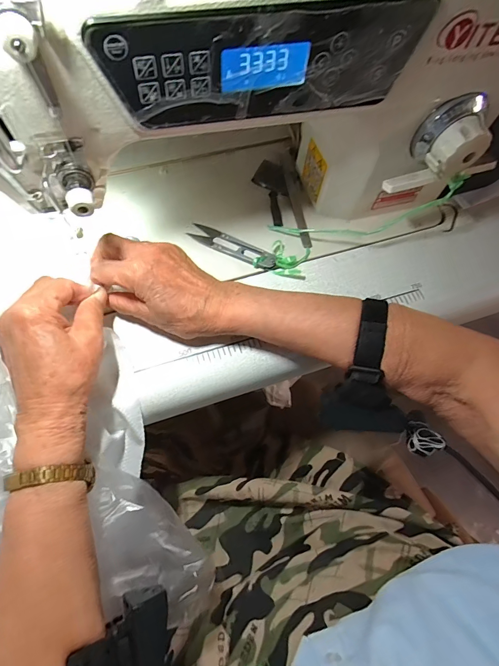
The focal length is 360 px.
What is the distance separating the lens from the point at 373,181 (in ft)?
1.15

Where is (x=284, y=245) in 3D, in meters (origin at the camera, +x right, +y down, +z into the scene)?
(0.038, -0.094, 0.382)

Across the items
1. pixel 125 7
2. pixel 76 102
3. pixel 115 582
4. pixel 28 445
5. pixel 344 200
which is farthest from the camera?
pixel 344 200

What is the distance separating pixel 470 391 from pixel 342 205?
22.8 cm

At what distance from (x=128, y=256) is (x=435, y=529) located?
1.422ft

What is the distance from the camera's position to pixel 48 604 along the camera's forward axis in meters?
0.21

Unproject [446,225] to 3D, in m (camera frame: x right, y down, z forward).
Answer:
(0.220, -0.120, 0.397)

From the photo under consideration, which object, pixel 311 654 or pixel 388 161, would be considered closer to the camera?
pixel 311 654

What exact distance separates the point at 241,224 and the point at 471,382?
0.27 metres

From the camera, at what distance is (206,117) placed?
0.788 ft

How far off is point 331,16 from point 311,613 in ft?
1.46

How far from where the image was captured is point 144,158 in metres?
0.44

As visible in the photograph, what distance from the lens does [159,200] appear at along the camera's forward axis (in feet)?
1.32

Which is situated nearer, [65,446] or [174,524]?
[65,446]

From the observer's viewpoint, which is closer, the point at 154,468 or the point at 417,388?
the point at 417,388

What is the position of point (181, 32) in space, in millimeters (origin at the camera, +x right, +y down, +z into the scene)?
(-37, -164, 194)

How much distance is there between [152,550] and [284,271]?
28.7 cm

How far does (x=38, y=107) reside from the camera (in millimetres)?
210

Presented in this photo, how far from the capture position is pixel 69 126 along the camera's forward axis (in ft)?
0.74

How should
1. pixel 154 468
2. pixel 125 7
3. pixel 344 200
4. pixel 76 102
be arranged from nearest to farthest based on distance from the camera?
pixel 125 7
pixel 76 102
pixel 344 200
pixel 154 468

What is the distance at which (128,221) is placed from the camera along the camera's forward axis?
0.39 meters

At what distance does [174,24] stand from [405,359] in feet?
0.85

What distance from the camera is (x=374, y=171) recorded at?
0.34 meters
